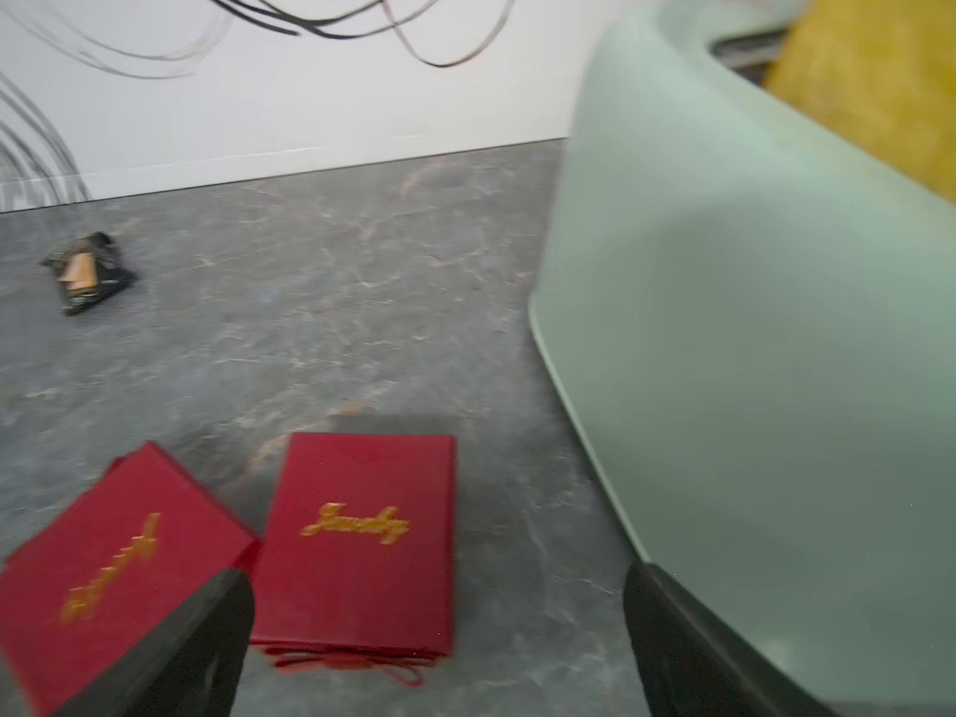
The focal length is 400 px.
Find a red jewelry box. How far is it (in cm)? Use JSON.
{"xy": [351, 578], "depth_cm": 16.3}
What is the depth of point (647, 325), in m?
0.14
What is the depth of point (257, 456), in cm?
23.6
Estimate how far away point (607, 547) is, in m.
0.20
